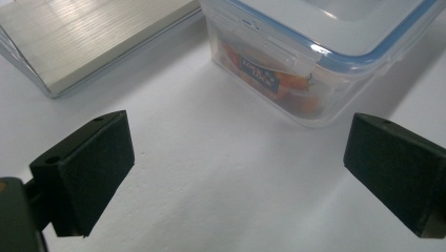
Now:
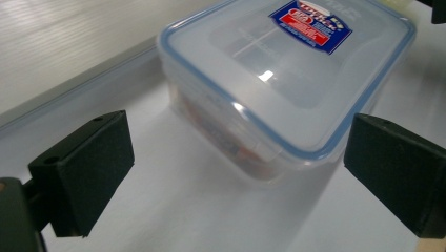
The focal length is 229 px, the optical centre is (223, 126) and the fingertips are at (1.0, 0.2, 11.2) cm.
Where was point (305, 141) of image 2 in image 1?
[350, 49]
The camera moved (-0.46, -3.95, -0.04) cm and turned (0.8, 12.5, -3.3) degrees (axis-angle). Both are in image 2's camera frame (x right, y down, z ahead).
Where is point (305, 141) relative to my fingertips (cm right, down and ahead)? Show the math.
Same point in image 1: (350, 49)
Lens distortion: small
With the camera's turn undone = (350, 49) rotated by (-0.8, -12.5, 3.3) degrees = (294, 65)
Shift in y = 65 - 141 = -76 px
Pixels from centre = 65 - 126 = -61 px
Depth = (focal length * move down - pixels from centre * move ahead) / shift = (229 * (-3.95) - (-61) * (-0.04)) / (-76) = (-904.55 - 2.44) / (-76) = -906.99 / (-76) = 11.9 cm
Right of the camera = (x - centre x) * depth / focal length = (305 - 223) * 11.9 / 229 = 4.3 cm
Down from the camera = (y - centre y) * depth / focal length = (141 - 126) * 11.9 / 229 = 0.8 cm
Offset = (right, down, depth) - fingertips = (4.3, 0.8, 11.9) - (1.0, 0.2, 11.2) = (3.3, 0.6, 0.7) cm
Between the fingers? maybe
